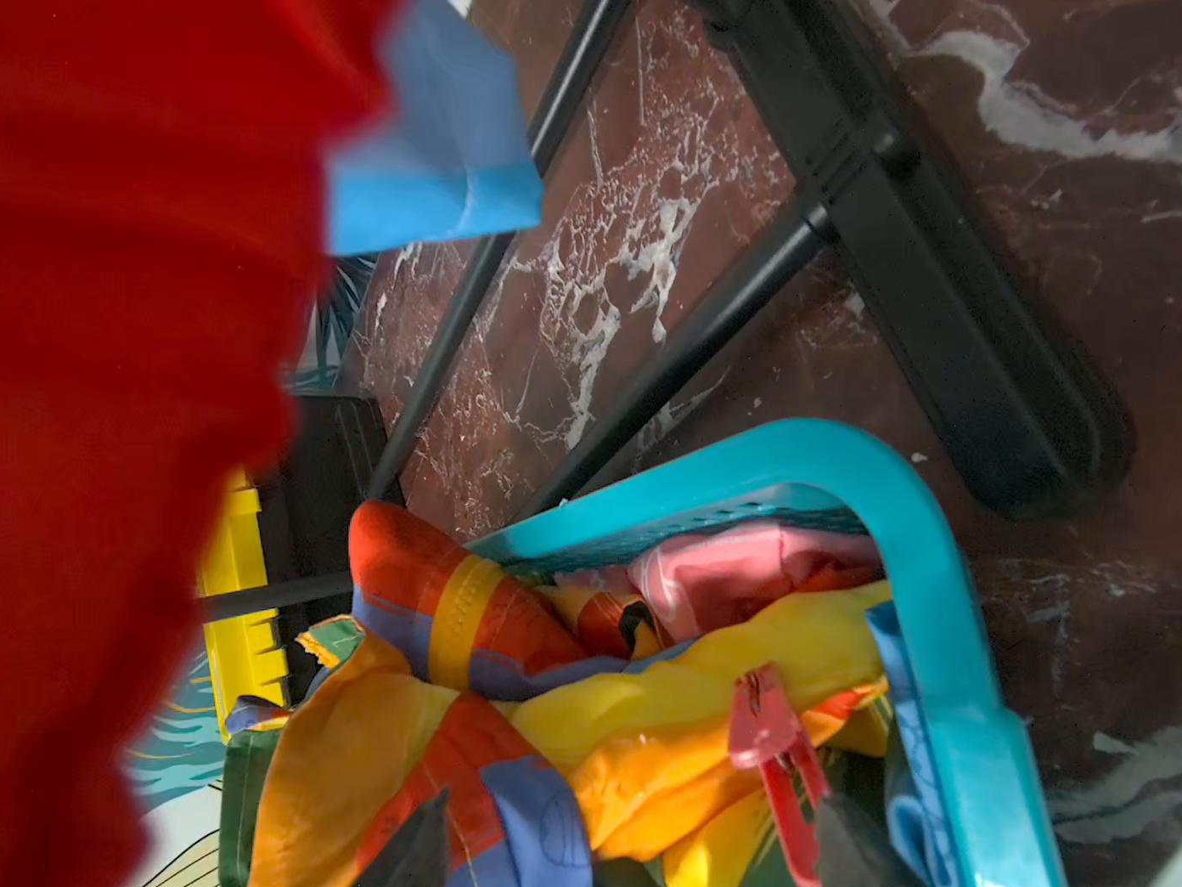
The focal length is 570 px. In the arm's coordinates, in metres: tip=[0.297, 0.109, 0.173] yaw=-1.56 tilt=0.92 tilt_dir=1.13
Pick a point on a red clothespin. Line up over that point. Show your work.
Red clothespin: pixel (775, 759)
Where the gripper would land: (785, 741)
Gap right in the picture ~ -0.001 m
Gap up in the picture ~ -0.004 m
Picture right, in the arm's axes = (cos(yaw), sin(yaw)) = (cos(-1.56), sin(-1.56)) = (0.011, -1.000)
Picture up, in the arm's axes = (-sin(yaw), cos(yaw)) = (1.000, 0.011)
Move = gap right * picture right + gap up * picture up = -0.001 * (0.011, -1.000) + (-0.004) * (1.000, 0.011) = (-0.004, 0.001) m
Target = tip + move = (0.297, 0.109) + (-0.004, 0.001) = (0.293, 0.110) m
Distance to move = sqrt((-0.004)**2 + 0.001**2) = 0.004 m
Lined up before moving (within 0.02 m)? 0.004 < 0.02, so yes
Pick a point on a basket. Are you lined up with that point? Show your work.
Basket: pixel (930, 546)
Where the gripper would land: (785, 741)
Gap right in the picture ~ 0.021 m
Gap up in the picture ~ 0.041 m
Picture right, in the arm's axes = (cos(yaw), sin(yaw)) = (cos(-1.56), sin(-1.56)) = (0.011, -1.000)
Picture up, in the arm's axes = (-sin(yaw), cos(yaw)) = (1.000, 0.011)
Move = gap right * picture right + gap up * picture up = 0.021 * (0.011, -1.000) + 0.041 * (1.000, 0.011) = (0.041, -0.021) m
Target = tip + move = (0.297, 0.109) + (0.041, -0.021) = (0.338, 0.088) m
Distance to move = sqrt(0.041**2 + (-0.021)**2) = 0.046 m
Lined up (within 0.02 m)? 0.046 >= 0.02, so no
